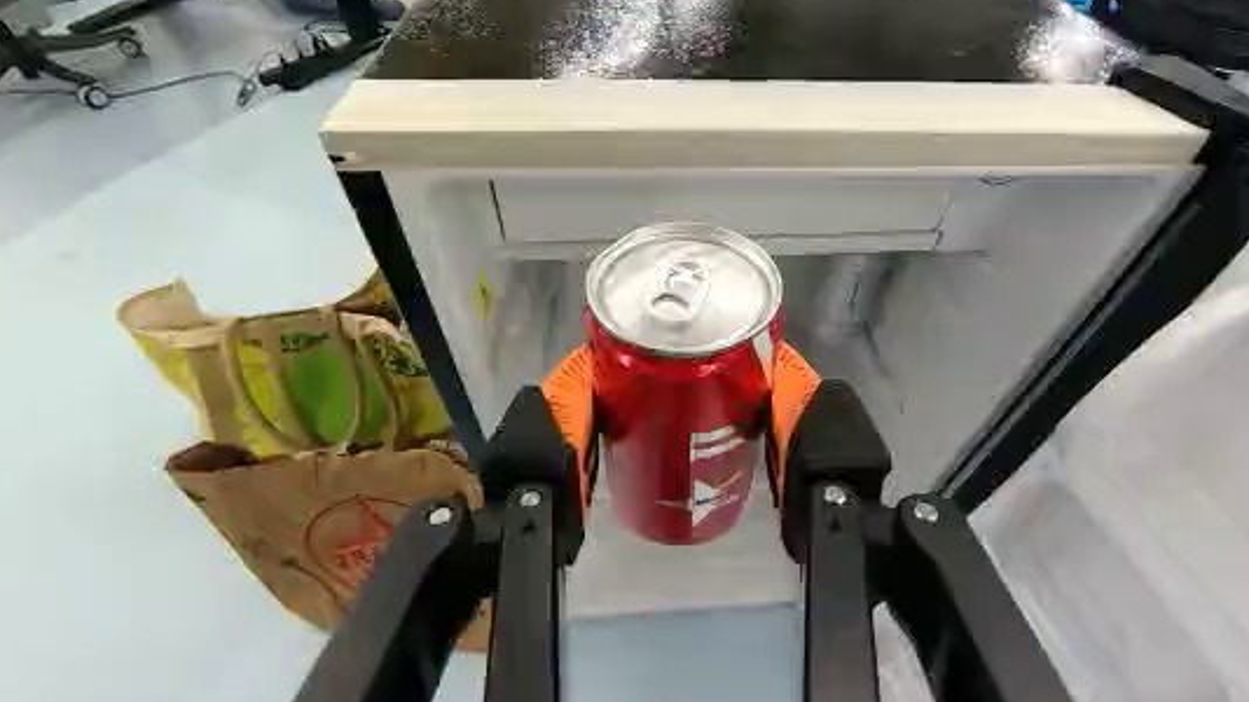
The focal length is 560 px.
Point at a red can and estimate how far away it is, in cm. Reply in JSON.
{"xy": [679, 459], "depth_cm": 18.5}
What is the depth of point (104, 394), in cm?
102.0
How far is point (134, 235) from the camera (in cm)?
132.9
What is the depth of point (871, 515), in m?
0.126
